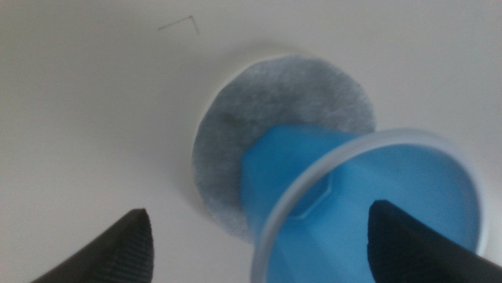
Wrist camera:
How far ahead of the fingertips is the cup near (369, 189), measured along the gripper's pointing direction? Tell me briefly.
7.1 cm along the approach axis.

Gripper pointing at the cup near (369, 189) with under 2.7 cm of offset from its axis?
No

